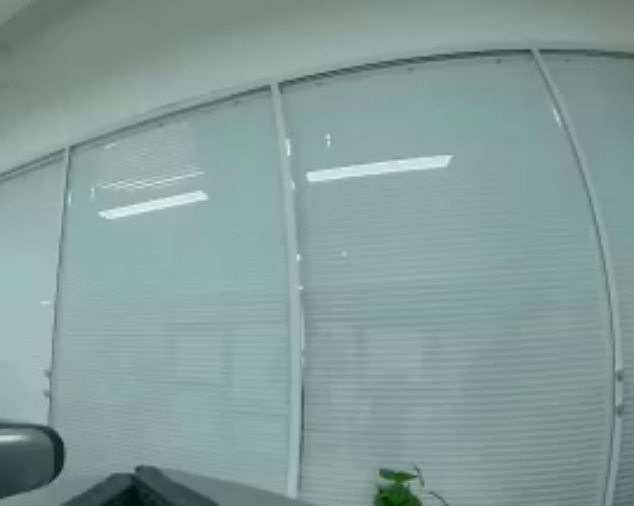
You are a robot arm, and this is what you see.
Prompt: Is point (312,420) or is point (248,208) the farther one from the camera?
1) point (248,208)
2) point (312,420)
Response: 1)

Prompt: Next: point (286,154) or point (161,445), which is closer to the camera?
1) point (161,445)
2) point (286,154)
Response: 1)

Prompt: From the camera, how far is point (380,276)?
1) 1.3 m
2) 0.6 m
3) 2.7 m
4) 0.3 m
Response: 1)

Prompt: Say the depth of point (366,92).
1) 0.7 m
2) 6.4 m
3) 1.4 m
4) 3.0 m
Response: 3)

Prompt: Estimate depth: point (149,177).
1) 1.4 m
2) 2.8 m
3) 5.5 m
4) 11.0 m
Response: 1)

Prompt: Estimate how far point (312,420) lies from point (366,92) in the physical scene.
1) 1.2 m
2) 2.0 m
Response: 1)

